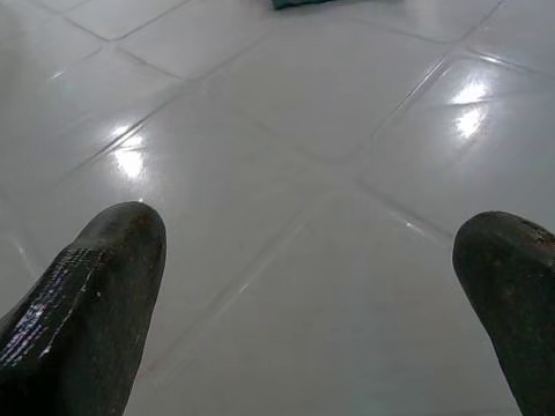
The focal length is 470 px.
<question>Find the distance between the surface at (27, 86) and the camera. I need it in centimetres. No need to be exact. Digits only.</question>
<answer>30</answer>
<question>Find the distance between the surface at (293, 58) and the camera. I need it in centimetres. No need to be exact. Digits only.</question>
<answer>26</answer>
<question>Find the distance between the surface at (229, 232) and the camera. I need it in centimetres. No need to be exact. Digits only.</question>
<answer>17</answer>
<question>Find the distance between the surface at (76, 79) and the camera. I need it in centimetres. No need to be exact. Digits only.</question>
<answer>29</answer>
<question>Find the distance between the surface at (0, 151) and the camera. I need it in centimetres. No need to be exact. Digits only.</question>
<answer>24</answer>
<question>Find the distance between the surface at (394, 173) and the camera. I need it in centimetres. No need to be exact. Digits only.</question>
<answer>18</answer>
